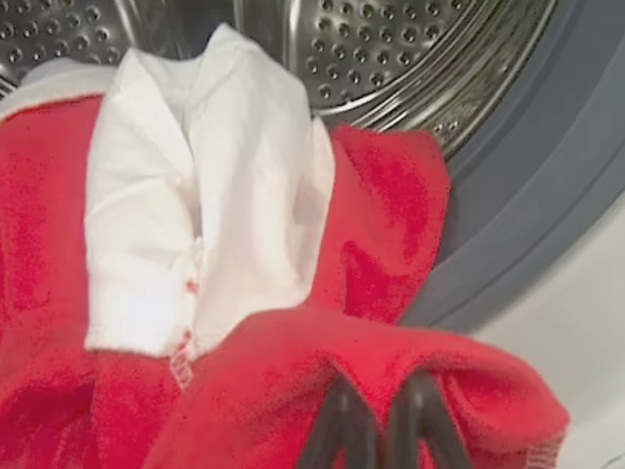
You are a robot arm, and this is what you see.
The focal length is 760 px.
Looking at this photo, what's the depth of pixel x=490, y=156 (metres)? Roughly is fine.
Approx. 0.23 metres.

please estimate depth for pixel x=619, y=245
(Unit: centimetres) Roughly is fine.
Approx. 22 centimetres.

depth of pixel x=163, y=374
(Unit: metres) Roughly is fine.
Approx. 0.18 metres.

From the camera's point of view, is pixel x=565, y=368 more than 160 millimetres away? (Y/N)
Y.

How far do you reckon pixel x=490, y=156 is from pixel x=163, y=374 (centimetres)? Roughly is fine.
Approx. 12 centimetres.

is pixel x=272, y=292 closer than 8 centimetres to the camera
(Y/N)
N.

